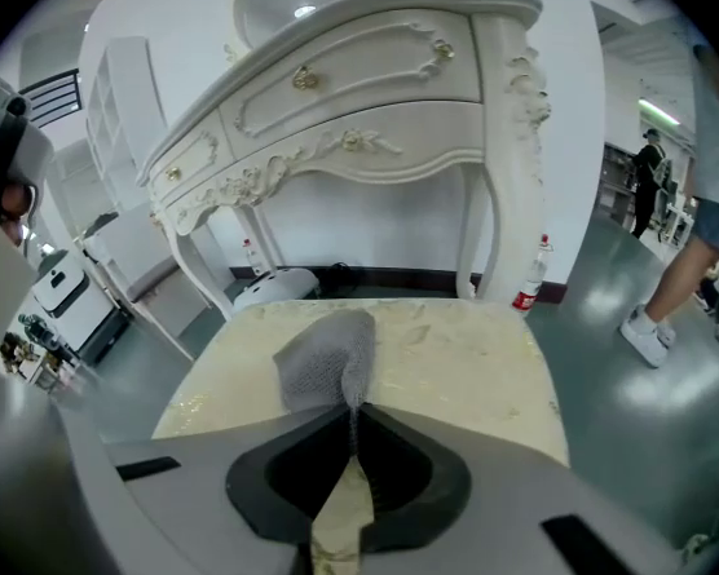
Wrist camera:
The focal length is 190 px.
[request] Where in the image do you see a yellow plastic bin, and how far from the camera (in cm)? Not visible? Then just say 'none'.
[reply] none
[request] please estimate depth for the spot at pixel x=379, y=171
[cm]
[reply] 22.6
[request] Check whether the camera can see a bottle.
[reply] yes
